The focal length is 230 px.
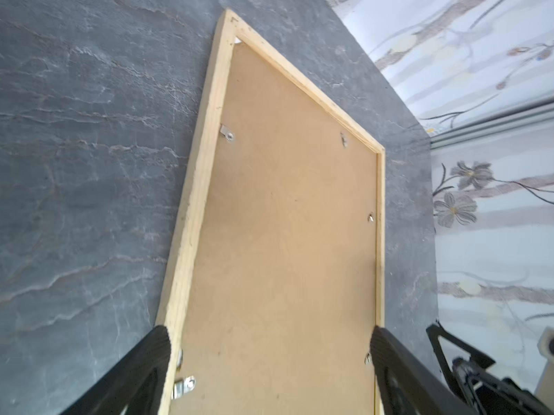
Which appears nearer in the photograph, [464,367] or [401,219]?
[464,367]

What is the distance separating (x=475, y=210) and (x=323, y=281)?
0.633 meters

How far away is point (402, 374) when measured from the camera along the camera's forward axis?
0.070 metres

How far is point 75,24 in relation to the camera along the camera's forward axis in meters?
0.155

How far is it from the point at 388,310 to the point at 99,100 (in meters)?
0.483

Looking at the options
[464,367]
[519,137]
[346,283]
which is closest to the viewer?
[464,367]

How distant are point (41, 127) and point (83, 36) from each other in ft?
0.224

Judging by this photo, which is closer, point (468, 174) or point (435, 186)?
point (468, 174)

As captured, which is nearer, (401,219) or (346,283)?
(346,283)

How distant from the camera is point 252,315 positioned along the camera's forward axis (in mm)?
216

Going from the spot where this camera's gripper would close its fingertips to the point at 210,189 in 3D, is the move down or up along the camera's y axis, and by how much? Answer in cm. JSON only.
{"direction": "up", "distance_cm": 6.4}

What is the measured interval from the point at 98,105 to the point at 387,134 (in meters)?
0.499

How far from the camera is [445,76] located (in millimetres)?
554

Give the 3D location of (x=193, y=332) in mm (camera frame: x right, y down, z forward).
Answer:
(-65, 90, 178)

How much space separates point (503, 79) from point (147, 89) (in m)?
0.758

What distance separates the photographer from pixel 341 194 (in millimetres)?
333

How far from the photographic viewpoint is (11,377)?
0.123m

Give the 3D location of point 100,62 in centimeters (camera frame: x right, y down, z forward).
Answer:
(-12.7, -9.7, 16.3)

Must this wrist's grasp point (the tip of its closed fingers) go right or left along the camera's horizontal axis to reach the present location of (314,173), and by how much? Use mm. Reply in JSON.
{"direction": "right", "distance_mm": 50}

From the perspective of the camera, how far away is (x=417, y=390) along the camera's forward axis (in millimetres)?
64

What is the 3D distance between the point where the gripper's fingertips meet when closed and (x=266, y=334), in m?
0.146

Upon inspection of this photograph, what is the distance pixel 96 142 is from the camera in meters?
0.157

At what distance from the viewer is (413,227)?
0.545 m

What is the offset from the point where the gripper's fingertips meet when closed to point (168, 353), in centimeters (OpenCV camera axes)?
(-4.4, 0.9, 0.5)

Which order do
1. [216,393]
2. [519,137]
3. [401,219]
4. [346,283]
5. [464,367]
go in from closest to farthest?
[216,393]
[464,367]
[346,283]
[401,219]
[519,137]

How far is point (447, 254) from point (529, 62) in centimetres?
46.2

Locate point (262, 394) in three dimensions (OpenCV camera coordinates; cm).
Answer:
(-1.4, 16.2, 21.6)
